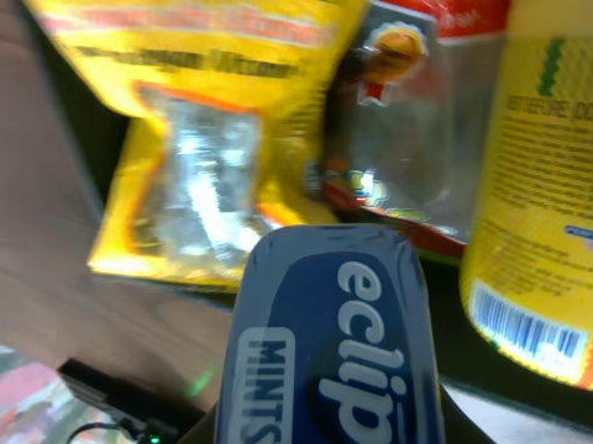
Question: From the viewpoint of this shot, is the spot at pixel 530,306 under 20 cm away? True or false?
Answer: True.

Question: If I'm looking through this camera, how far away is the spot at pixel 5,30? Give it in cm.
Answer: 25.5 cm.

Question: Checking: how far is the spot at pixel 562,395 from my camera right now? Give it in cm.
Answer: About 10.6 cm from the camera.

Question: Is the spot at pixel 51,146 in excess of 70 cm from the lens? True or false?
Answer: False.

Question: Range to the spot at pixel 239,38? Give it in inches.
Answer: It's about 3.3 in away.

